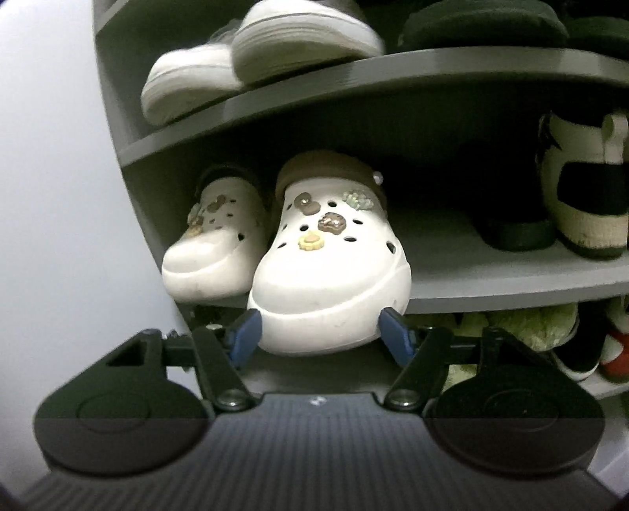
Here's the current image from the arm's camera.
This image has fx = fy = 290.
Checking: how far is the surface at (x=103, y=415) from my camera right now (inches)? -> About 1.7 in
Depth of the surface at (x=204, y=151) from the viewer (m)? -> About 0.407 m
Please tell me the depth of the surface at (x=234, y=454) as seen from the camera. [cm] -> About 4.1 cm
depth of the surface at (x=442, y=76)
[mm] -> About 178 mm
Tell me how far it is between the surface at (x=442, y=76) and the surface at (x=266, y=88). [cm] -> About 14.0 cm
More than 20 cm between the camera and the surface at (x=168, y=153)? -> Yes
